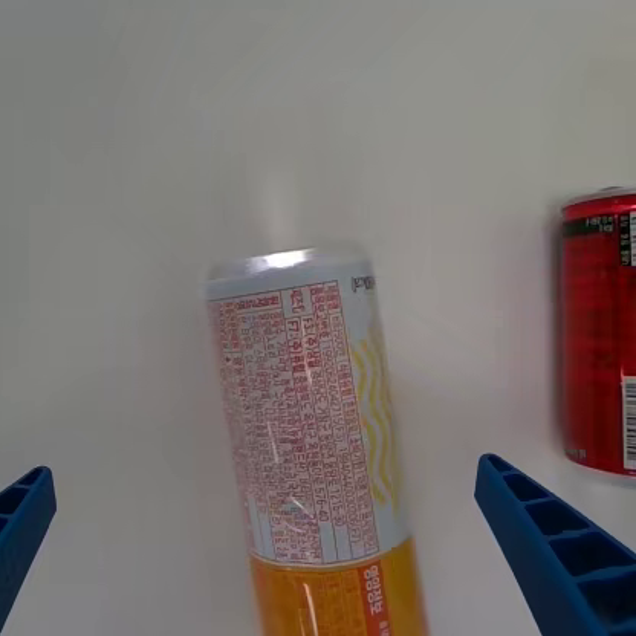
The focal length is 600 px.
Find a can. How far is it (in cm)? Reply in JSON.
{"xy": [300, 361], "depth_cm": 16.3}
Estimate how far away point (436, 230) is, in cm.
23.2
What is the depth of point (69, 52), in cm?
19.6
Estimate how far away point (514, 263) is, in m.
0.242
